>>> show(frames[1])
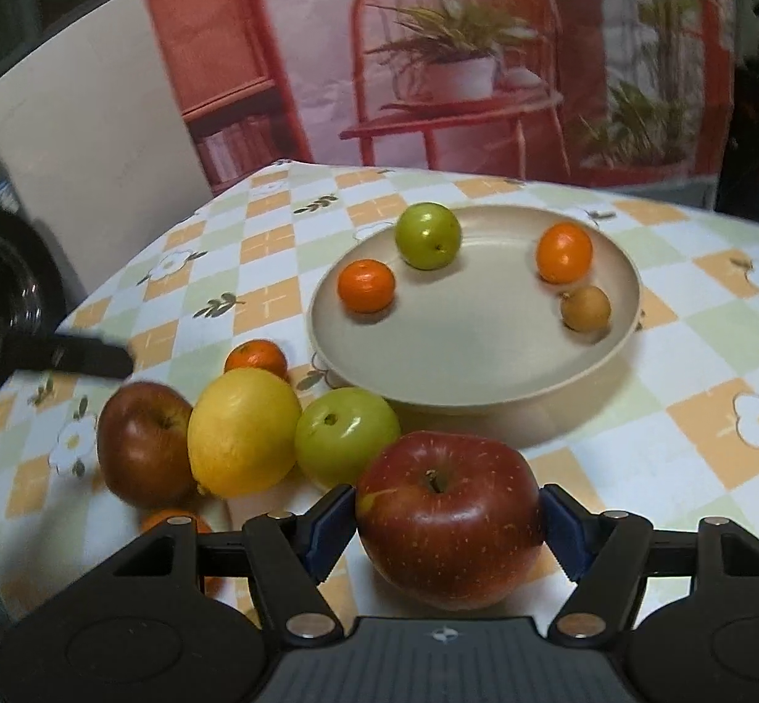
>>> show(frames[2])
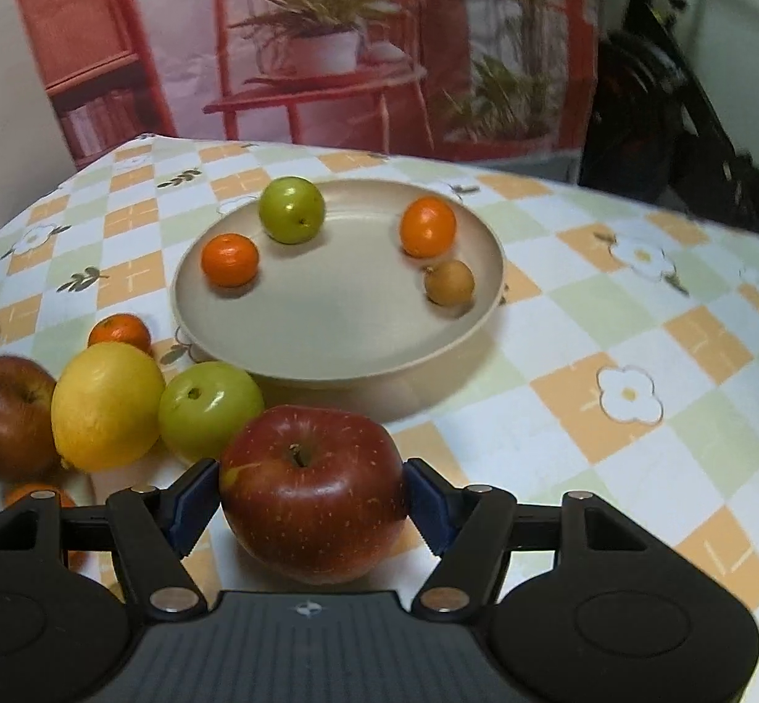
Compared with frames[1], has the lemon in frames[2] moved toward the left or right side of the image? left
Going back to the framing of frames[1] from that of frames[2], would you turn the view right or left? left
